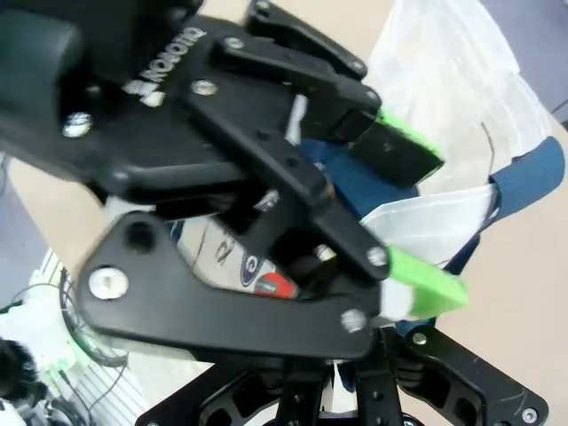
* **depth at point (81,256):** 39.8 cm
* **farthest of point (304,270) and point (84,382):** point (84,382)
* **measured distance point (154,290) to point (84,382):** 71.3 cm
* **point (514,229) distance from viewpoint:** 30.7 cm
* **camera proximity point (154,290) vs point (55,270):** point (154,290)
* **point (310,87) distance from lens:** 10.5 cm
